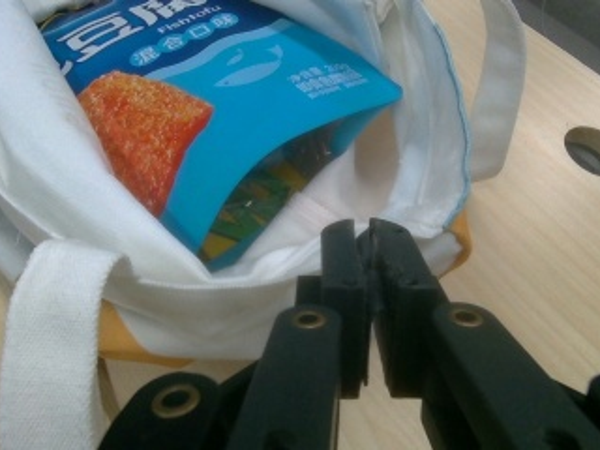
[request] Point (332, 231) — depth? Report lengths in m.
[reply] 0.099 metres.
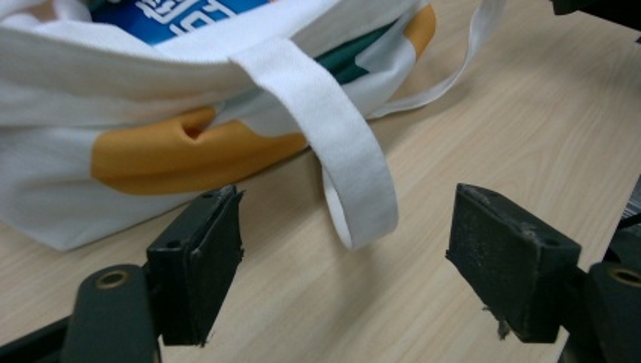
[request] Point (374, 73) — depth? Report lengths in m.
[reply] 0.203 metres.
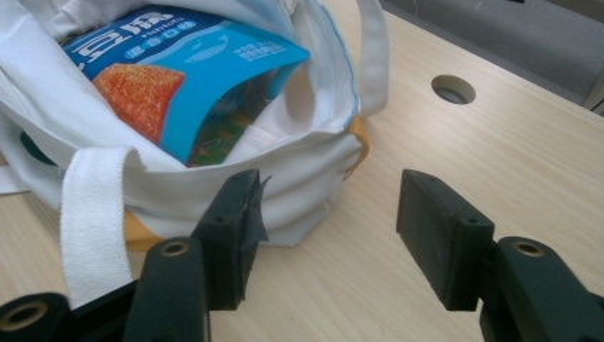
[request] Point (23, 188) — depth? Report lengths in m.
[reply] 0.237 metres.
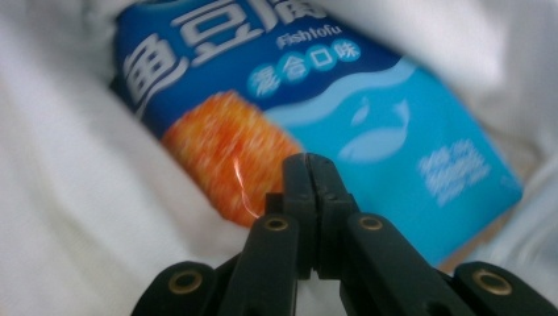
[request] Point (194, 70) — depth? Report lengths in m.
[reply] 0.137 metres.
